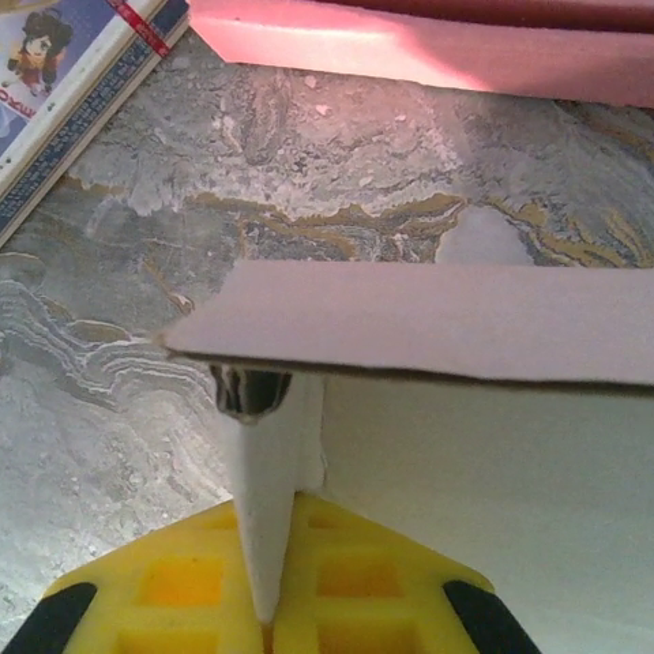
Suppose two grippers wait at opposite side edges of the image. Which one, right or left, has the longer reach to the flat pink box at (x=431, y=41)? left
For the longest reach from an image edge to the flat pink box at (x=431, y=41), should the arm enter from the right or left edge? left
